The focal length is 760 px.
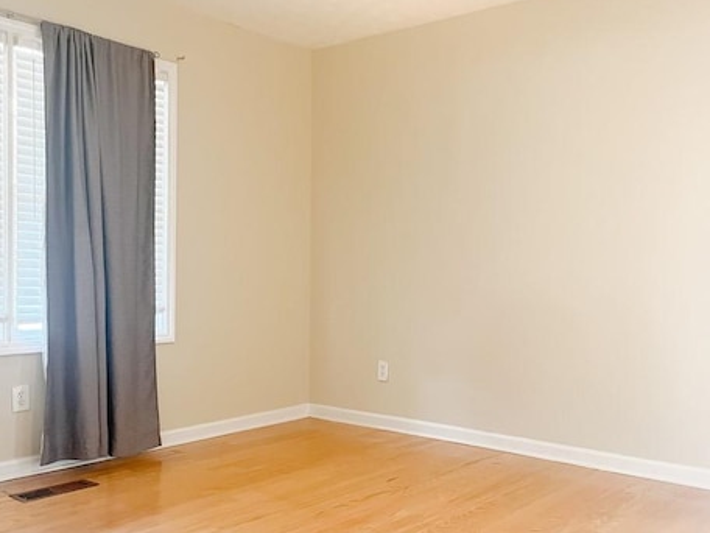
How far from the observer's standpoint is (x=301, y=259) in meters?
5.18

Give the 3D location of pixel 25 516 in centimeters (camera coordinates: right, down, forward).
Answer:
(-133, 101, 314)

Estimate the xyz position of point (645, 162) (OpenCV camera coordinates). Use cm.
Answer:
(142, -51, 368)

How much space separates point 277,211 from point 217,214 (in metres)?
0.49

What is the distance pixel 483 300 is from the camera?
14.2ft

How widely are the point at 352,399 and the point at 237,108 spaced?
1979 millimetres

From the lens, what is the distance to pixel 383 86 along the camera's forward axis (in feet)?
15.7

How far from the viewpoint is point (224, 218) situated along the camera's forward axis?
15.3 feet

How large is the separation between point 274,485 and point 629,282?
198 cm

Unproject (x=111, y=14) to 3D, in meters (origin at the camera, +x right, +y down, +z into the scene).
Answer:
(-1.26, -1.30, 4.07)

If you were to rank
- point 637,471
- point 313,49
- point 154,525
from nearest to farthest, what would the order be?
point 154,525 → point 637,471 → point 313,49

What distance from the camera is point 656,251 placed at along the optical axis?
3636 mm

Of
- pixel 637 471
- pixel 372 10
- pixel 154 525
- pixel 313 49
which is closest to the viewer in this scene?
pixel 154 525

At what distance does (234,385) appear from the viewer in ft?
15.6

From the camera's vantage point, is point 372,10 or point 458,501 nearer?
point 458,501

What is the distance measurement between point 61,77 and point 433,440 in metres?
2.77

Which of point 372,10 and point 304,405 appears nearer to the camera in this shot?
point 372,10

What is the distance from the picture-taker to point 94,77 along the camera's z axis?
3.90 meters

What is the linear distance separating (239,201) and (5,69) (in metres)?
1.51

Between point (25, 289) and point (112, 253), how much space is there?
439 mm

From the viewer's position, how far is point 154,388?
13.7 feet

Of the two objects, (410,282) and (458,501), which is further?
(410,282)

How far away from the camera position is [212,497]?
133 inches
